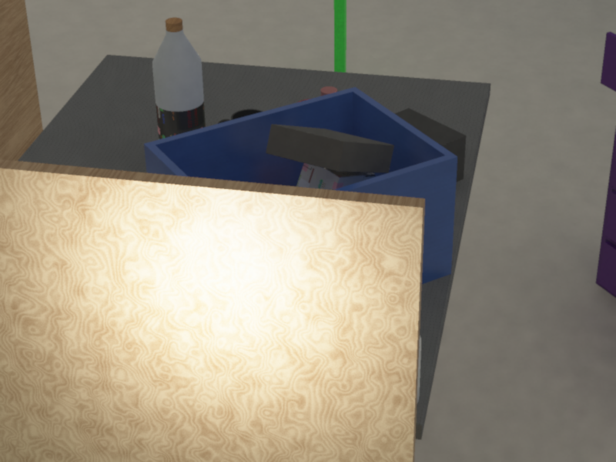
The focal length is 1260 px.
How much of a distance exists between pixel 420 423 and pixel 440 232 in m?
0.377

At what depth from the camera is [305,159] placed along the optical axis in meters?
1.927

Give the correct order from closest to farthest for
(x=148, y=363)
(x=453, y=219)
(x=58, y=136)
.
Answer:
(x=148, y=363) < (x=453, y=219) < (x=58, y=136)

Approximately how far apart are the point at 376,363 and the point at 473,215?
2.106 meters

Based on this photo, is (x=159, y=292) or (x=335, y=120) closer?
(x=159, y=292)

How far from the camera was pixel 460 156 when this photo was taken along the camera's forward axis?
7.595 feet

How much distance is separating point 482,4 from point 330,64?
31.90 inches

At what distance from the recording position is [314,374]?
4.932ft

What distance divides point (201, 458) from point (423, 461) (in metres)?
1.149

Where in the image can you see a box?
(329,149)

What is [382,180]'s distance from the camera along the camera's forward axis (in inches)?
75.01

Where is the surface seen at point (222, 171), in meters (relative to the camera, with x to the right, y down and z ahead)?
(-0.142, -0.100, 2.105)

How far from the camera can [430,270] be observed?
2.051 m

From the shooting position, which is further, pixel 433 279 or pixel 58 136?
pixel 58 136

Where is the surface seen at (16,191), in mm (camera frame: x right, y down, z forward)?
(-337, -46, 1453)

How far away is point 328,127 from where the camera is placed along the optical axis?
2.178 metres

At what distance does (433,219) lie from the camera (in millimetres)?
2000

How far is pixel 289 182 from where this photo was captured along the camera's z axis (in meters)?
2.190
